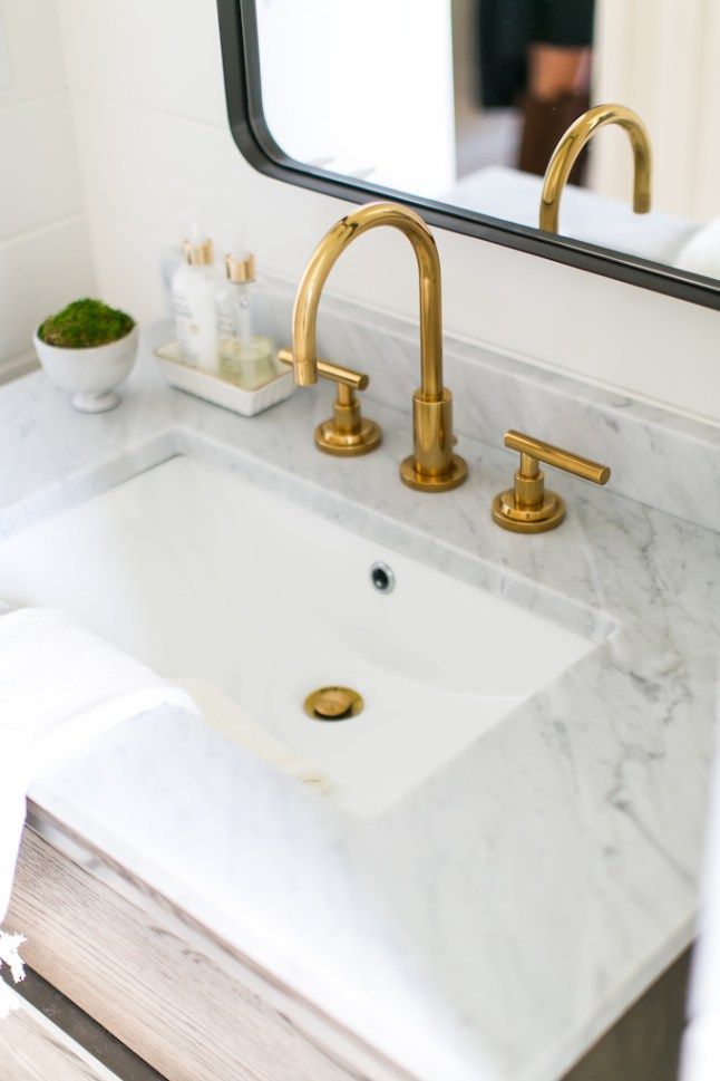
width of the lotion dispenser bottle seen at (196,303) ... 4 cm.
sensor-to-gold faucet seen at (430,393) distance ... 173 cm.
